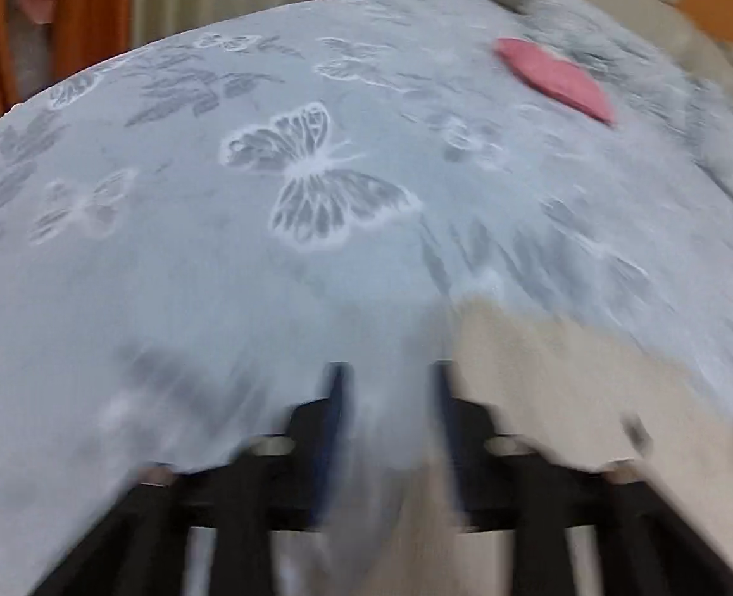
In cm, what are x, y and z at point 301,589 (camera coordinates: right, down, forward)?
(-2.6, 10.9, 11.4)

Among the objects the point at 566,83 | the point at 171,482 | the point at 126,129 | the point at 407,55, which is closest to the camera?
the point at 171,482

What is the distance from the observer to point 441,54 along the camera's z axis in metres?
0.452

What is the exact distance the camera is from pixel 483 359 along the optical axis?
0.197 meters

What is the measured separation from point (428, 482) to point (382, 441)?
27 millimetres

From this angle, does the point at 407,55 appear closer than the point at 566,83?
Yes

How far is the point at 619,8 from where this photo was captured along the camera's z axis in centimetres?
85.1

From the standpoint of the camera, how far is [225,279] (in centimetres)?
17.8

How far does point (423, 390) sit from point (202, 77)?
0.292 m

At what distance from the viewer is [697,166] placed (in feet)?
2.428

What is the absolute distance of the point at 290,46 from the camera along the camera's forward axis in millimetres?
339

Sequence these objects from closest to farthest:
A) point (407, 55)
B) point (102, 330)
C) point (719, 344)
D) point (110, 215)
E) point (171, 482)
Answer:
point (171, 482)
point (102, 330)
point (110, 215)
point (719, 344)
point (407, 55)

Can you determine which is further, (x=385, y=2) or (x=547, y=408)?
(x=385, y=2)

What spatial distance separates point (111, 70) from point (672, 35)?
5.308 ft

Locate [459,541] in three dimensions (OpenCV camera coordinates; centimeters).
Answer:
(3.7, 10.5, 14.0)

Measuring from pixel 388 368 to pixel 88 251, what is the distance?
16.1 centimetres

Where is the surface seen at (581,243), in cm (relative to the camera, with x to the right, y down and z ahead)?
(17.9, -4.4, 29.0)

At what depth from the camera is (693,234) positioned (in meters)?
0.429

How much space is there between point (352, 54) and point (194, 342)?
354 mm

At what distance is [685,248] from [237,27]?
2.021 ft

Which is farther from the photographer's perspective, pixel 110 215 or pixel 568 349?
pixel 568 349

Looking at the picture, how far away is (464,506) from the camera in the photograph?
70 millimetres

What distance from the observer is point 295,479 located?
0.255ft
